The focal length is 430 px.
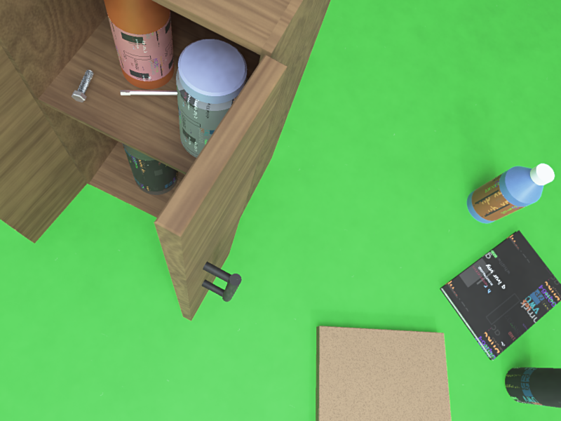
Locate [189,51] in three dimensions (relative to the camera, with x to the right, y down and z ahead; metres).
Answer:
(-0.075, -0.131, 0.357)

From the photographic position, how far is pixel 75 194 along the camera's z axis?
65.2cm

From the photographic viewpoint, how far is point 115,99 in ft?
1.532

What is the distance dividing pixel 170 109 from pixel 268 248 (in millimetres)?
293

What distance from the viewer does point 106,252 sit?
64.2 cm

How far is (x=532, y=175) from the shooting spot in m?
0.654

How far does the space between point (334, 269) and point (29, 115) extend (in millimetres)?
470

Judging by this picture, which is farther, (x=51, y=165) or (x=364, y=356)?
(x=364, y=356)

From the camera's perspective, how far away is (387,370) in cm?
64.2

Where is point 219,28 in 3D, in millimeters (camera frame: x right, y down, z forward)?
(-34, -102, 242)

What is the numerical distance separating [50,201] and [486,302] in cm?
69.1

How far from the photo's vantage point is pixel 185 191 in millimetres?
206

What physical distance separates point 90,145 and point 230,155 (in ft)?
1.532

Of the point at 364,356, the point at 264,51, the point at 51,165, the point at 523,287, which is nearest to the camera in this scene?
the point at 264,51

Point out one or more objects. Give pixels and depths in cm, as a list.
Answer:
- bottle (508, 192): 68.3 cm
- bolt (83, 87): 45.4 cm
- jar (207, 89): 34.9 cm
- book (503, 294): 72.9 cm

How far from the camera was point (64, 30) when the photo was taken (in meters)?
0.439

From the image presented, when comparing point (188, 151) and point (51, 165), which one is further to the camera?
point (51, 165)

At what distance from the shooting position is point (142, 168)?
1.922ft
